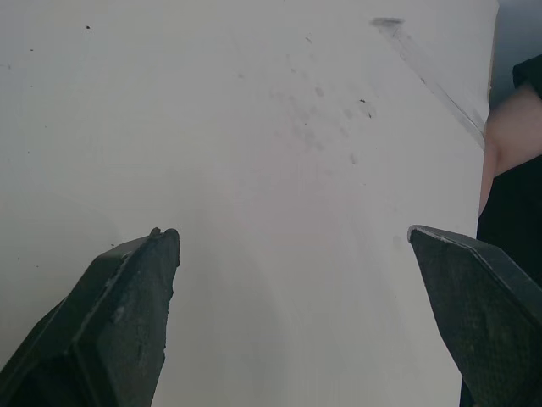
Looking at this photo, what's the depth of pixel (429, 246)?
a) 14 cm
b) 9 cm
b) 9 cm
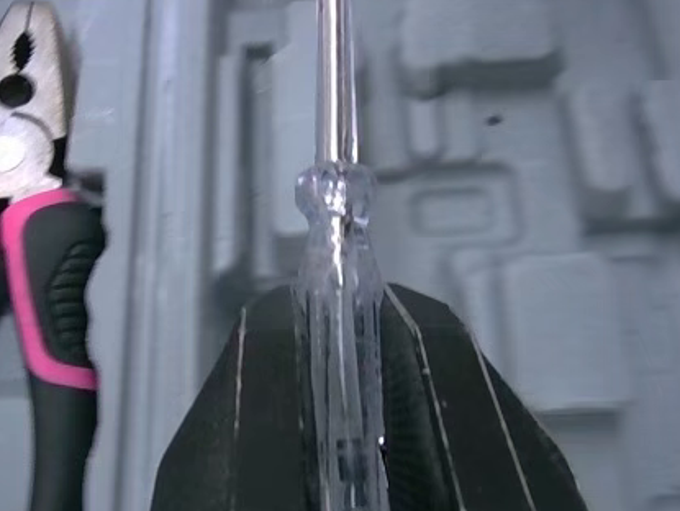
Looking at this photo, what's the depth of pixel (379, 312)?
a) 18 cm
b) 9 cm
b) 9 cm
